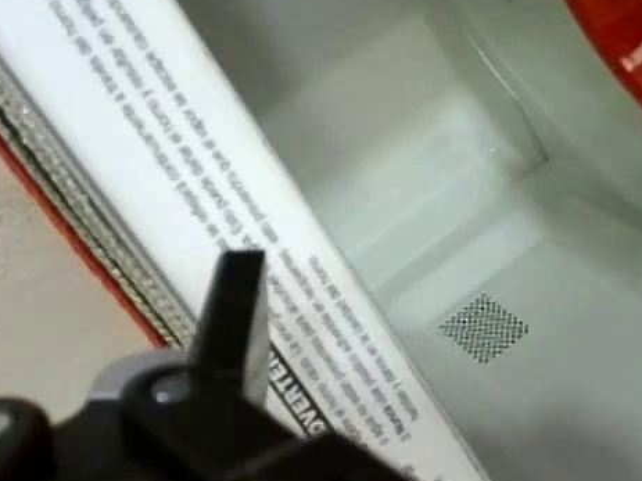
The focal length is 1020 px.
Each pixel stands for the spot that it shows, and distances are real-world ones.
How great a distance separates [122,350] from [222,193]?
58.0cm

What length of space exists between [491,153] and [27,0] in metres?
0.570

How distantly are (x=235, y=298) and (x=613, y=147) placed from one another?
0.472 metres

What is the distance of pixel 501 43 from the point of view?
2.022 ft

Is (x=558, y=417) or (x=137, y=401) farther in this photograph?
(x=558, y=417)

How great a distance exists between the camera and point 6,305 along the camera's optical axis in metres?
0.732

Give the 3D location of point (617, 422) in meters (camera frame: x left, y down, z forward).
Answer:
(-0.153, 0.093, 0.531)

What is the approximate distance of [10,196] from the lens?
0.704 metres

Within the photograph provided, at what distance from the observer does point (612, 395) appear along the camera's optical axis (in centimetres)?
54.5

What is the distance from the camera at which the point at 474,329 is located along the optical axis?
652mm

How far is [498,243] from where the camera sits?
695 millimetres

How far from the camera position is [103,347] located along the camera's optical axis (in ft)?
2.516

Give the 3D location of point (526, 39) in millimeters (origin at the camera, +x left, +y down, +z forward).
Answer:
(-120, -117, 582)

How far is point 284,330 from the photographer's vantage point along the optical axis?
0.228 meters

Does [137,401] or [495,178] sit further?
[495,178]

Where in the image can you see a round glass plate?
(560, 100)

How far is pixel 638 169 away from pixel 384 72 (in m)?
0.210

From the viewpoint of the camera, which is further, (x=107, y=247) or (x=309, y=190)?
(x=309, y=190)
